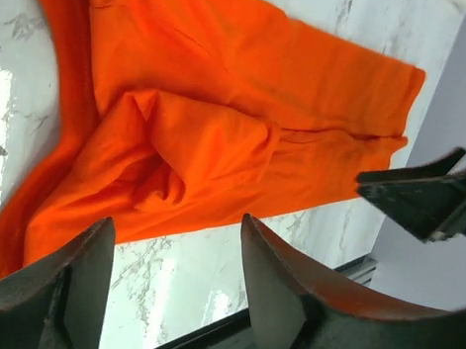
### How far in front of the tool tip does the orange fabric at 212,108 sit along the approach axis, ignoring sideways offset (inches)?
Depth-wise, along the approach, the orange fabric at 212,108 lies in front of the fingers by 5.7 in.

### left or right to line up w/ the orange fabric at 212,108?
Compared with the jaws, the orange fabric at 212,108 is off to the right.

